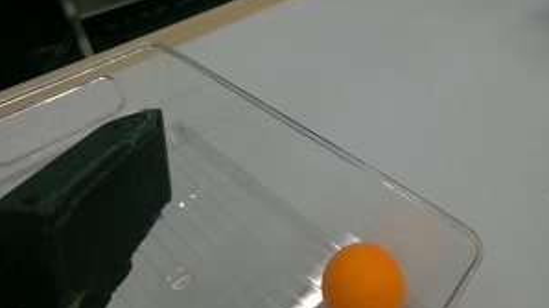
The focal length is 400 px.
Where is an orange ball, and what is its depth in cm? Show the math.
Location: (363, 290)
Edge pixels: (323, 280), (402, 280)
Apparent size = 402 − 323 = 79 px
Actual size ≈ 3.8 cm
Distance = focal length × actual size / apparent size = 400 × 3.8 / 79 = 19.2 cm
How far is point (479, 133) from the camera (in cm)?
32.8
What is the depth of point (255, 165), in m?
0.299
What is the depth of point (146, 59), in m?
0.292
